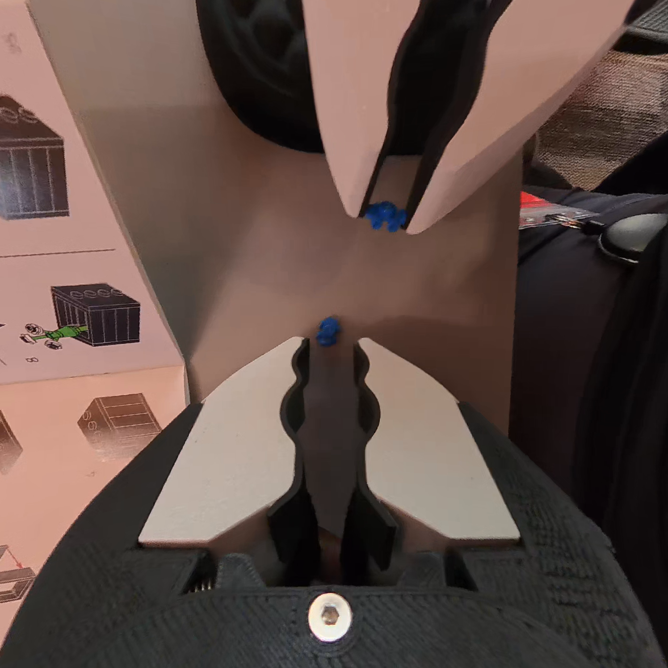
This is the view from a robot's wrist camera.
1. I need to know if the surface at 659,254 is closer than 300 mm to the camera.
Yes.
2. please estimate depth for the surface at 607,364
162 mm.
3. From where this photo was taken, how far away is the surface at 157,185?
149 mm.
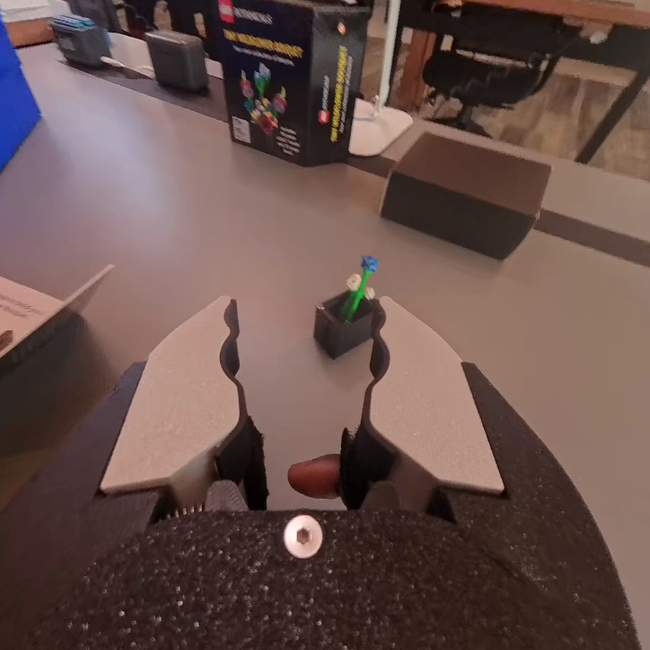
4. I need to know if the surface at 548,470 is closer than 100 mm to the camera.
Yes.
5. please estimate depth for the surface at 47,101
409 mm.
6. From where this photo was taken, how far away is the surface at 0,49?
304 mm.
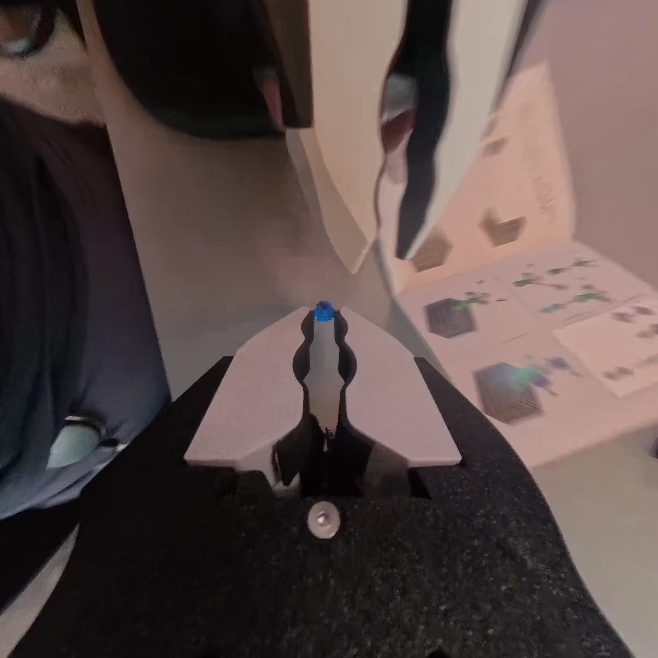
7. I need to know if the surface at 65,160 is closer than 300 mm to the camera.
Yes.
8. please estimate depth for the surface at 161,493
57 mm.
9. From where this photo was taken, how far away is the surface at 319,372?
169 mm.
